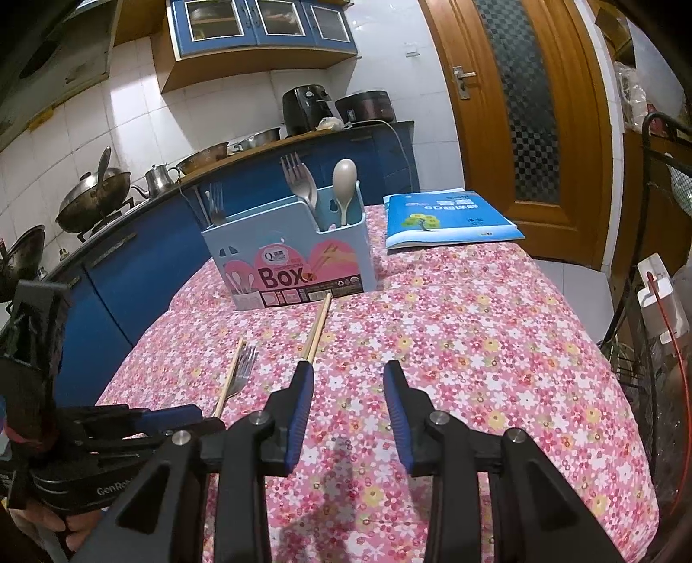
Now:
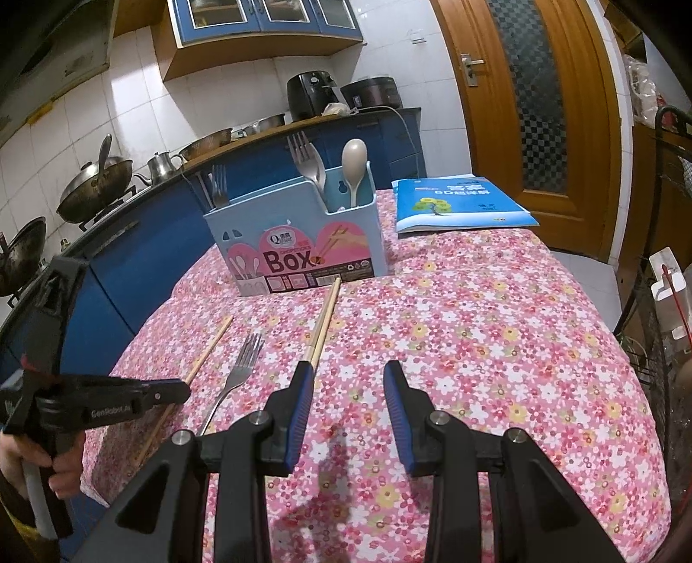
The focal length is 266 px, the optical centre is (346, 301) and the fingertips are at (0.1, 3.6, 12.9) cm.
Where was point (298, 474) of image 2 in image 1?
[291, 475]
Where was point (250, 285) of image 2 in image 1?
[245, 300]
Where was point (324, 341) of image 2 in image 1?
[315, 354]
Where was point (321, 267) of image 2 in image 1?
[312, 283]
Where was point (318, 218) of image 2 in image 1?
[310, 236]
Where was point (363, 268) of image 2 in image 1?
[353, 284]
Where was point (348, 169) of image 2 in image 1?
[339, 189]
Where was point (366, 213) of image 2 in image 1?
[356, 231]
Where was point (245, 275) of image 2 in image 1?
[241, 290]
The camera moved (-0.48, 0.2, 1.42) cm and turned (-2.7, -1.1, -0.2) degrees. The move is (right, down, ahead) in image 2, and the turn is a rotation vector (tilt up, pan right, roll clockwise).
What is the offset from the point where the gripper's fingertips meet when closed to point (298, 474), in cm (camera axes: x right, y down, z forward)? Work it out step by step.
Match in image 1: (291, 475)
Lens distortion: too large to triangulate
Depth by eye ~ 13.0 cm
Right of the camera ~ -2.8 cm
Down from the camera ~ 10.1 cm
Offset = (right, down, depth) - fingertips = (-2.8, 10.1, 13.0) - (0.1, 3.6, 12.9) = (-2.9, 6.5, 0.1) cm
If I closed now, would that point be between the fingertips? no
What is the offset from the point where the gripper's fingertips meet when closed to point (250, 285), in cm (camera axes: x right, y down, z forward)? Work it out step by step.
Match in image 1: (245, 300)
Lens distortion: small
Without the rotation = (245, 300) rotated by (2.7, 1.1, 0.2) degrees = (251, 287)
Shift in y = 287 - 285 = 2 px, too small to triangulate
Depth by eye ~ 30.5 cm
Right of the camera ~ -11.6 cm
Down from the camera ~ -1.9 cm
Offset = (right, down, depth) - fingertips = (-11.6, -1.9, 30.5) - (0.1, 3.6, 12.9) = (-11.7, -5.5, 17.6) cm
If I closed now, would that point be between the fingertips? no
